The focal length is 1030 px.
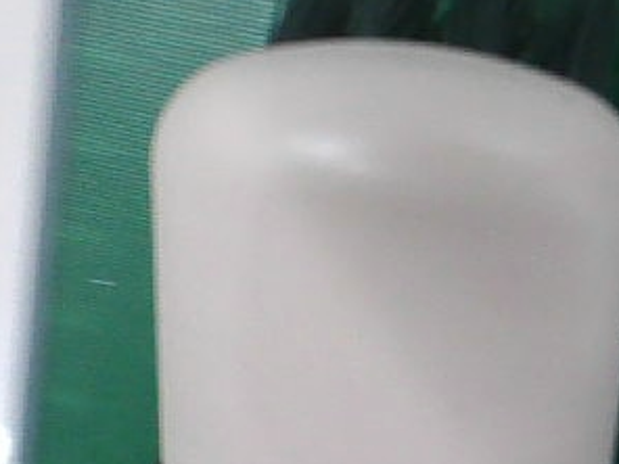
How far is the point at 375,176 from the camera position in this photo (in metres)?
0.08

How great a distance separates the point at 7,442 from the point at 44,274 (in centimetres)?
4.3

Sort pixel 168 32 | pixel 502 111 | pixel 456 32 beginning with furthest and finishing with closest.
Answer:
1. pixel 168 32
2. pixel 456 32
3. pixel 502 111

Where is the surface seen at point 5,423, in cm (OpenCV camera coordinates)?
(-7.0, 4.5, 24.3)

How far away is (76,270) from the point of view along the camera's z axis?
0.762 feet

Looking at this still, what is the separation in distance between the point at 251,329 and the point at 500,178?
0.02 meters

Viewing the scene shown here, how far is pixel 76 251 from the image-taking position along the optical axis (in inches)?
9.11

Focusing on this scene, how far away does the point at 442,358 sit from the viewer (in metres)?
0.08

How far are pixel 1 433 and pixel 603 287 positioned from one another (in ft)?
0.62

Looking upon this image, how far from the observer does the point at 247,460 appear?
8.9cm

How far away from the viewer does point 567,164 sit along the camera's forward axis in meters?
0.08

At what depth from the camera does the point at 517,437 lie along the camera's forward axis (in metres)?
0.09

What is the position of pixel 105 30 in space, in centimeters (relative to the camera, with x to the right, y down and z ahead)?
(-4.2, -4.1, 21.9)

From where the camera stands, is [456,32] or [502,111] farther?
[456,32]

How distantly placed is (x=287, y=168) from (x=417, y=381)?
2.1cm

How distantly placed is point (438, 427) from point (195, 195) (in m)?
0.03

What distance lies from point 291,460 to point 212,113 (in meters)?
0.03

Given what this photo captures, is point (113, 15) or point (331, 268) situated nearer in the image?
point (331, 268)

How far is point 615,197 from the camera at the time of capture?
8.5 centimetres

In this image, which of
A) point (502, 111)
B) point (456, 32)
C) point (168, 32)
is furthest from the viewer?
point (168, 32)

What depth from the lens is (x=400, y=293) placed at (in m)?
0.08

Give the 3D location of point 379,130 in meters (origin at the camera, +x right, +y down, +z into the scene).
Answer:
(0.005, -0.008, 0.081)

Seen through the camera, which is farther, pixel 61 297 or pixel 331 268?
pixel 61 297
